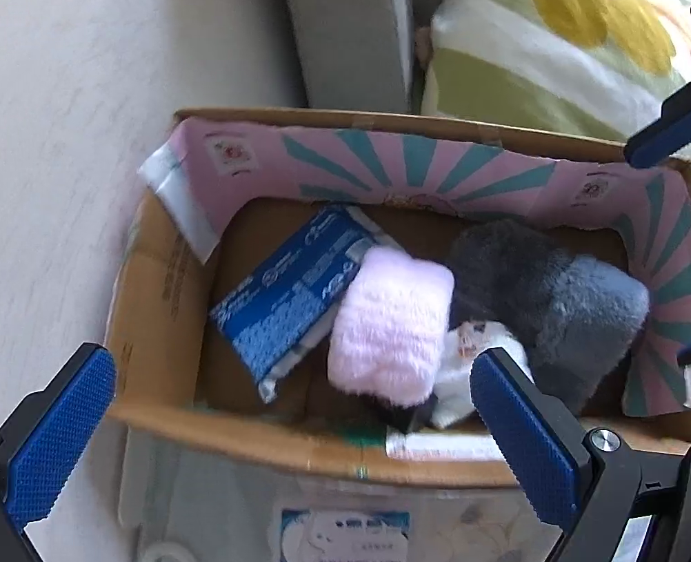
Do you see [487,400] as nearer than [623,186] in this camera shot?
Yes

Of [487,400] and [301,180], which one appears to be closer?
[487,400]

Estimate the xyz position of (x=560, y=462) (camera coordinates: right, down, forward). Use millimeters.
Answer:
(44, 36, 72)

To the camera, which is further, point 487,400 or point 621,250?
point 621,250

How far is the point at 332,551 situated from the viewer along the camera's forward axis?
0.24 m

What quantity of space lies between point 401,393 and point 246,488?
125mm

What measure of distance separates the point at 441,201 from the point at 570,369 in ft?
0.45

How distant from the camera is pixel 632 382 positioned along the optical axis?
25.0cm

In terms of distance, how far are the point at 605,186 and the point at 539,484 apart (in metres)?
0.23

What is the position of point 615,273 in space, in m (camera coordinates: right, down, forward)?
(0.170, -0.003, 0.227)

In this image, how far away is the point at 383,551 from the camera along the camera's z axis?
9.59 inches

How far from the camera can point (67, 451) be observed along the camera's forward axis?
7.6 centimetres

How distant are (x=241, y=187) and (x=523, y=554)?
0.33 m

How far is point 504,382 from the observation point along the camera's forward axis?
0.10 m

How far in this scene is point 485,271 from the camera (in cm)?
25.6

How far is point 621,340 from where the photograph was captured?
0.702ft

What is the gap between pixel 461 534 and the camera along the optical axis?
9.73 inches

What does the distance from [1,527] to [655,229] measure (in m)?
0.34

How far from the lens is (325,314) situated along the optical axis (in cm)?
25.9

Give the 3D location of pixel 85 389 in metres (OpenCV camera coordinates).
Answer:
(-0.062, 0.027, 0.086)

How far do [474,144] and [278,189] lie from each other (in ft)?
0.43
